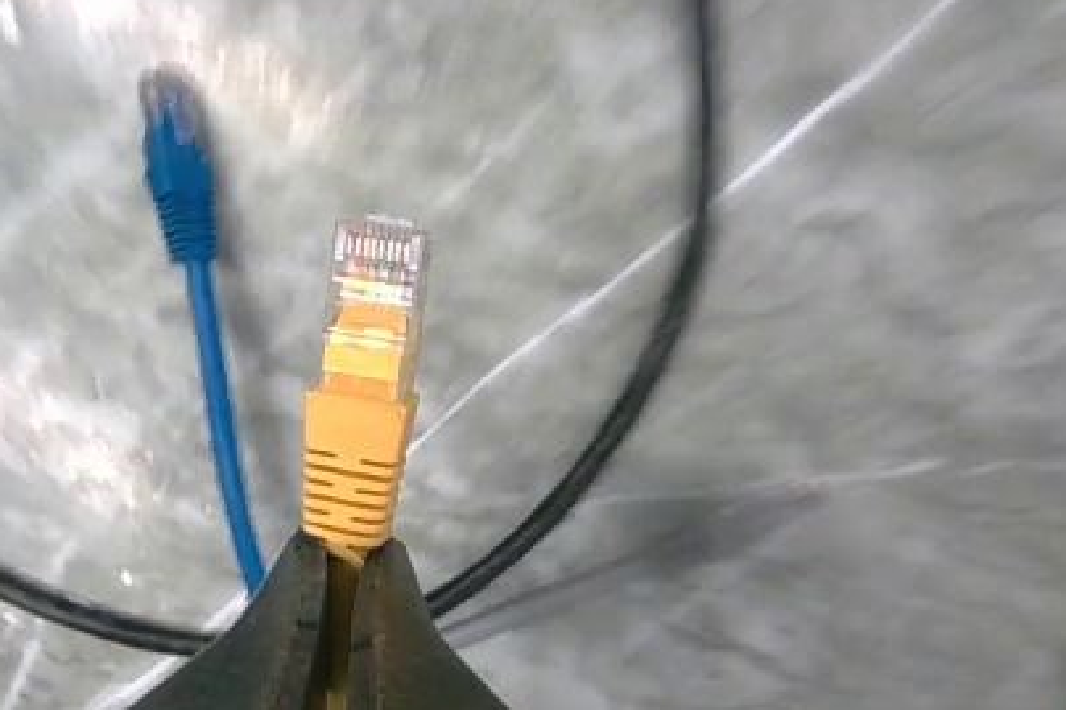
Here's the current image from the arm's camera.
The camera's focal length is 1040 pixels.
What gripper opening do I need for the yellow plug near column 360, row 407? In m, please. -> 0.012 m
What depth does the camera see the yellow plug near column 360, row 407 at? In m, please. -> 0.129 m
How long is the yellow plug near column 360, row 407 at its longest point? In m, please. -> 0.043 m
